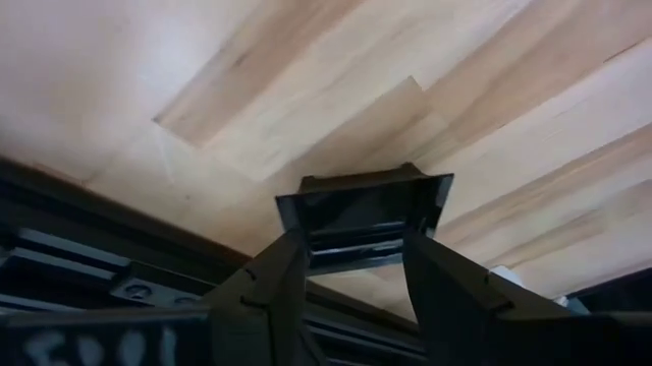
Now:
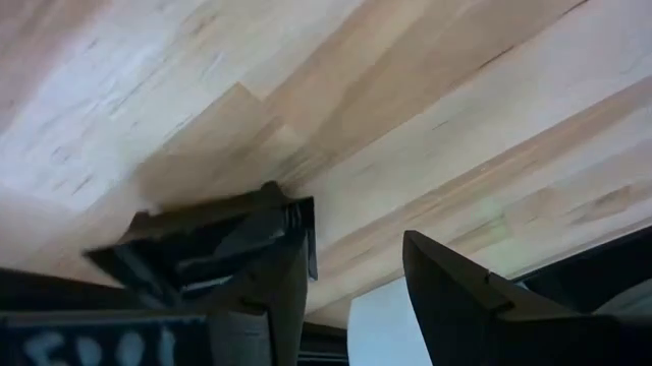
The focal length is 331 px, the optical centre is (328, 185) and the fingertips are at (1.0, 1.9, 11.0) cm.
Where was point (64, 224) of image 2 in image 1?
[243, 192]
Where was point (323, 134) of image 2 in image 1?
[461, 121]
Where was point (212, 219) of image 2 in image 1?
[363, 185]
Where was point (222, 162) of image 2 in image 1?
[377, 142]
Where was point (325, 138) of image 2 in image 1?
[461, 124]
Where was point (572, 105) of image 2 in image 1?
out of view
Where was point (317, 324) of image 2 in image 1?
[399, 316]
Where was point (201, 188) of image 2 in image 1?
[354, 164]
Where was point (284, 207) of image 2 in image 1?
[422, 182]
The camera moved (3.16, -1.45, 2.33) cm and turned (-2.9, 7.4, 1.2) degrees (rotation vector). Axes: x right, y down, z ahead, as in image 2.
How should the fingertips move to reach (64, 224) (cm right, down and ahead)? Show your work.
Match in image 1: (243, 192)
Lens distortion: small
Corrected for the turn = (243, 192) rotated by (2.9, -7.4, -1.2) degrees = (196, 177)
Disparity in x = 196 − 64 = 132 px
Pixels from centre = 196 − 328 = -132 px
Depth = (focal length × move right − pixels from centre × move ahead) ÷ disparity = (331 × 3.16 − (-132) × 2.33) ÷ 132 = (1045.96 − (-307.56)) ÷ 132 = 1353.52 ÷ 132 = 10.3 cm
Right of the camera = (x − centre x) × depth ÷ focal length = (64 − 328) × 10.3 ÷ 331 = -8.2 cm
Down from the camera = (y − centre y) × depth ÷ focal length = (224 − 185) × 10.3 ÷ 331 = 1.2 cm
From the fingertips = (right, down, depth) − fingertips = (-8.2, 1.2, 10.3) − (1.0, 1.9, 11.0) = (-9.2, -0.7, -0.7) cm
Would closing now pinch that exact spot? no
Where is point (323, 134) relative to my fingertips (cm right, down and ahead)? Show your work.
Match in image 1: (461, 121)
Lens distortion: small
Corrected for the turn = (461, 121) rotated by (2.9, -7.4, -1.2) degrees = (413, 104)
Disparity in x = 413 − 323 = 90 px
Pixels from centre = 413 − 328 = 85 px
Depth = (focal length × move right − pixels from centre × move ahead) ÷ disparity = (331 × 3.16 − 85 × 2.33) ÷ 90 = (1045.96 − 198.05) ÷ 90 = 847.91 ÷ 90 = 9.4 cm
Right of the camera = (x − centre x) × depth ÷ focal length = (323 − 328) × 9.4 ÷ 331 = -0.1 cm
Down from the camera = (y − centre y) × depth ÷ focal length = (134 − 185) × 9.4 ÷ 331 = -1.4 cm
From the fingertips = (right, down, depth) − fingertips = (-0.1, -1.4, 9.4) − (1.0, 1.9, 11.0) = (-1.1, -3.3, -1.6) cm
Would closing now pinch that exact spot? no
